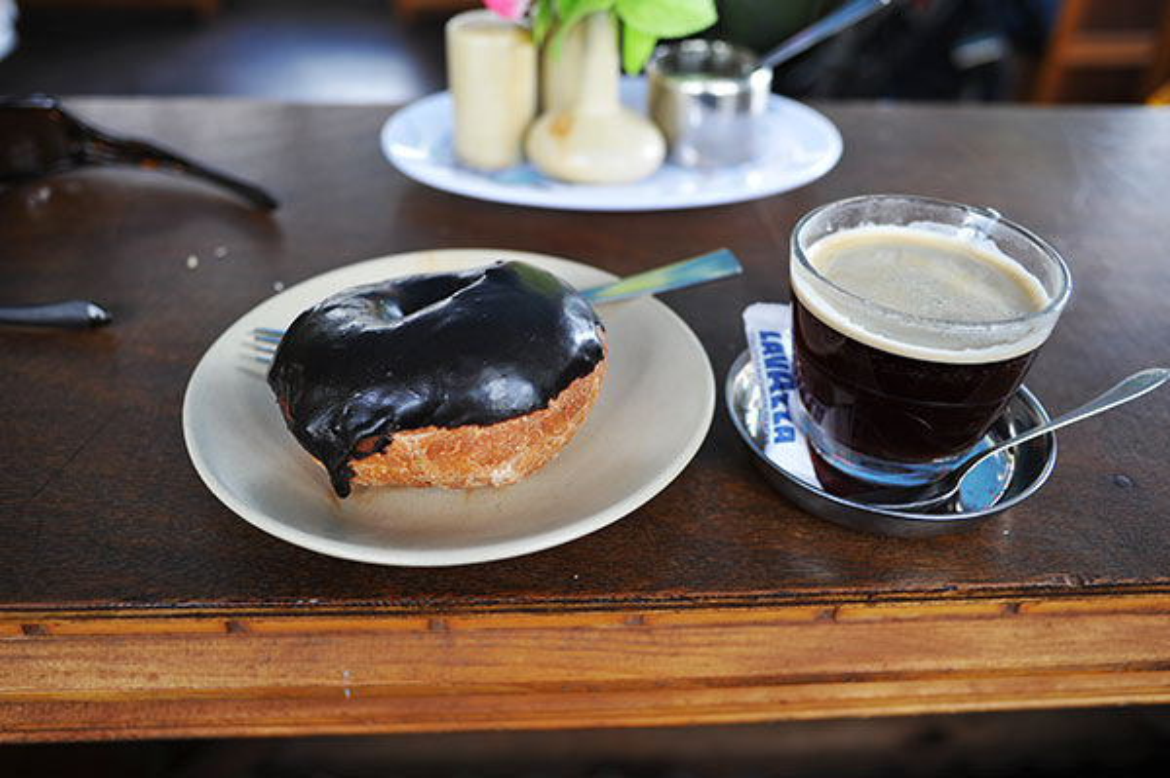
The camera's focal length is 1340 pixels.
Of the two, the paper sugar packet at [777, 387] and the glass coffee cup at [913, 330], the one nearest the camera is the glass coffee cup.
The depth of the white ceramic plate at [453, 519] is 0.400 metres.
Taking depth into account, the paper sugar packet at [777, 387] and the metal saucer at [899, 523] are 0.074 metres apart.
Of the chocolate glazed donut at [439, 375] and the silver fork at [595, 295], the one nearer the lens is the chocolate glazed donut.
